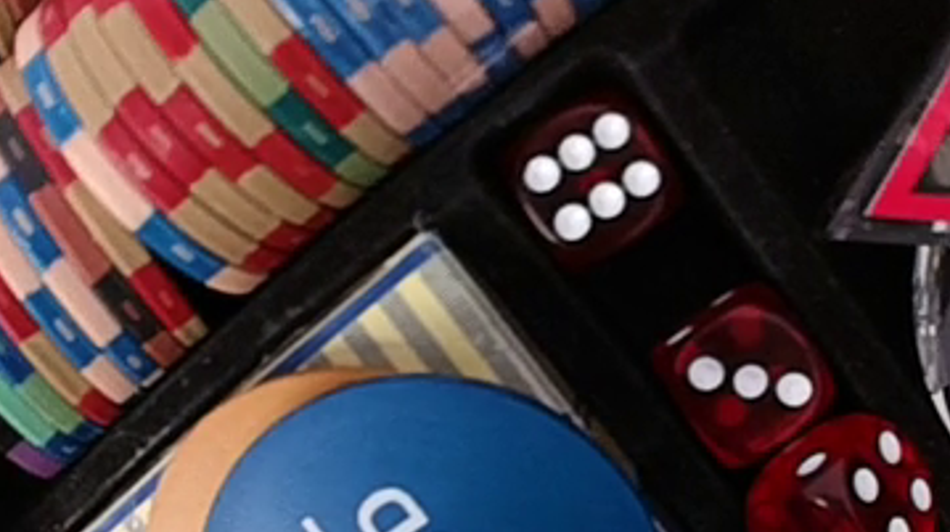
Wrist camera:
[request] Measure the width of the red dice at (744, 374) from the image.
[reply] 15 millimeters
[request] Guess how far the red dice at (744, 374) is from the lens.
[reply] 93 millimeters
